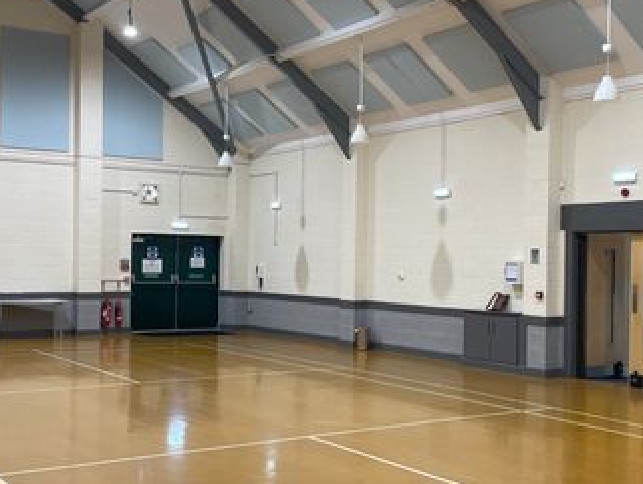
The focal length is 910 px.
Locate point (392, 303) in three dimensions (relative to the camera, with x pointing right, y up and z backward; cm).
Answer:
(128, -111, -1640)

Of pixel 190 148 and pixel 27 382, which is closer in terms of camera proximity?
pixel 27 382

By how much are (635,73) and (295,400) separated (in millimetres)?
6071

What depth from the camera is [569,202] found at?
1289 cm

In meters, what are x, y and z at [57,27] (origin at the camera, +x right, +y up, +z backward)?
(-5.27, 4.31, -18.97)

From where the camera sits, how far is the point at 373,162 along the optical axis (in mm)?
16956

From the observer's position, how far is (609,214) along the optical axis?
12.2 m

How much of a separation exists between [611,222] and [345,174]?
6.25 metres

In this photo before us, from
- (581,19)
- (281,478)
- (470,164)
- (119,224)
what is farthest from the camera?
(119,224)

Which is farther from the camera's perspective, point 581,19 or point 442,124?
point 442,124

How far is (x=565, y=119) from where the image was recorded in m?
13.0

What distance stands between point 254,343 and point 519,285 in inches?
245

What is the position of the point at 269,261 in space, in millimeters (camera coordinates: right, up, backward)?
(-1126, -423, -20084)

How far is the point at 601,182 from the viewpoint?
40.6 ft

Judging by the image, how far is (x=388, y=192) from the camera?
1658 centimetres

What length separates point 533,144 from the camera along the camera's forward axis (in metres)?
13.2

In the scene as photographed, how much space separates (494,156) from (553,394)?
424 cm

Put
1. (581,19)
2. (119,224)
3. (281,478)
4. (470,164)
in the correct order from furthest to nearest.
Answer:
(119,224) > (470,164) > (581,19) > (281,478)

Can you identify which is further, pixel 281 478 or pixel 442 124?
pixel 442 124

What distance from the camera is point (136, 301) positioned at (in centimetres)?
1975

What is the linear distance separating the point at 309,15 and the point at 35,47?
6.76 meters

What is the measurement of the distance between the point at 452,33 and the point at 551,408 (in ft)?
19.1

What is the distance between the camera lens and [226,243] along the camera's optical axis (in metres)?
20.9
